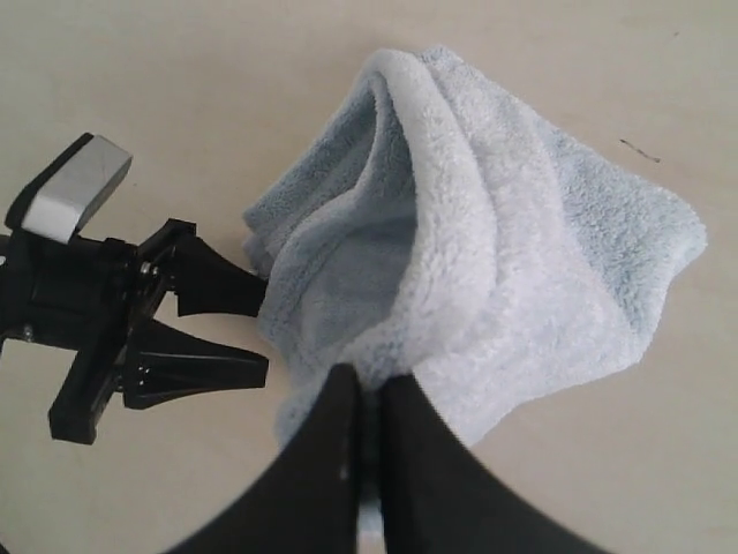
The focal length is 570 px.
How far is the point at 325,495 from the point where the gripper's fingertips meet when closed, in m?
0.050

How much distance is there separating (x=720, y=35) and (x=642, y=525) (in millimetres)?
240

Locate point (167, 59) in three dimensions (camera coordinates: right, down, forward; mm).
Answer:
(-161, -157, 462)

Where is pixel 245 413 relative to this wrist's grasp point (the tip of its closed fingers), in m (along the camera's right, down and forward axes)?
(-0.082, 0.076, 0.265)

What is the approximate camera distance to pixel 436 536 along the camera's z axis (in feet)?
0.203

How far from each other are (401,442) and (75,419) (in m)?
0.204

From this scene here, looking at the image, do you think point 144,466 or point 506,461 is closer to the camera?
point 506,461

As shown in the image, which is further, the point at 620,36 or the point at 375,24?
the point at 375,24

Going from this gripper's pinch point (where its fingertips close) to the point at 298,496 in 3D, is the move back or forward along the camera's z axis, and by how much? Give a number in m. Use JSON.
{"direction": "back", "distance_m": 0.050}

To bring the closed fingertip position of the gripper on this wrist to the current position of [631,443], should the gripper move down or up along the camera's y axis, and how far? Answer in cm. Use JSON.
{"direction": "down", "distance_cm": 6.0}

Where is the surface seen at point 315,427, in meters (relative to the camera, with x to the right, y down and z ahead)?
(-0.008, 0.027, 0.088)

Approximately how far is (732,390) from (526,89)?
183 mm

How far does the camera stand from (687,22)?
0.290m

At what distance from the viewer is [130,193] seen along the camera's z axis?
461 millimetres

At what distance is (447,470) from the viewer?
0.255ft

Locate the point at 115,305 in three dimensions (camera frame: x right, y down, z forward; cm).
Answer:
(-11.7, 2.4, 26.6)

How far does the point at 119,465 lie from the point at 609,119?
41.1 centimetres

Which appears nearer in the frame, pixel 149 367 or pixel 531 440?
pixel 149 367

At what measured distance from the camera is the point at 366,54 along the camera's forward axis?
37.3 centimetres

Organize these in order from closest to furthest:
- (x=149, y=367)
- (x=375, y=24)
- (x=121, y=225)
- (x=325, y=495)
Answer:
(x=325, y=495) < (x=149, y=367) < (x=375, y=24) < (x=121, y=225)

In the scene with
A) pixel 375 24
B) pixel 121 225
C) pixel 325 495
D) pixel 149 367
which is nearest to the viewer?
pixel 325 495

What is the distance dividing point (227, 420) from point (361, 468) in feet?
1.043

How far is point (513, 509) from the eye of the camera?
0.069 m

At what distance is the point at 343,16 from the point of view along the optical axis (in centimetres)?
38.7

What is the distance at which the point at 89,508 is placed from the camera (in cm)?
44.2

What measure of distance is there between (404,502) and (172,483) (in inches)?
15.29

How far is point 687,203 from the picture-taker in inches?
11.00
